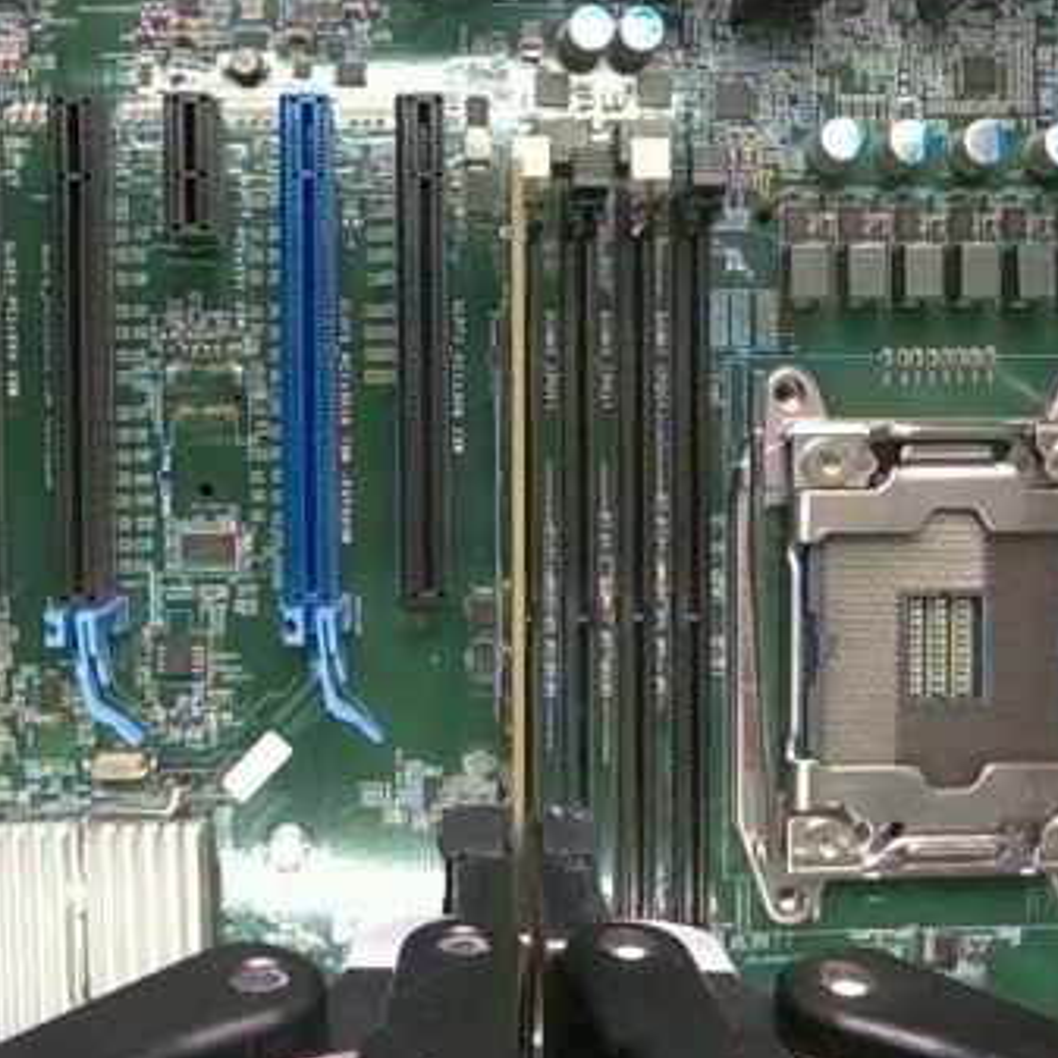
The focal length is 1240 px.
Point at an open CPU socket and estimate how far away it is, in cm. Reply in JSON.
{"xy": [946, 642], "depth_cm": 23.1}
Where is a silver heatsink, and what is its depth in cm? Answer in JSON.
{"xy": [83, 924], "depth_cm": 22.1}
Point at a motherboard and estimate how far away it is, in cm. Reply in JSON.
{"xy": [193, 579], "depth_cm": 22.9}
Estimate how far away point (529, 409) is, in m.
0.227
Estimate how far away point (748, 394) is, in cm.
23.1
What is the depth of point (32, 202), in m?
0.228
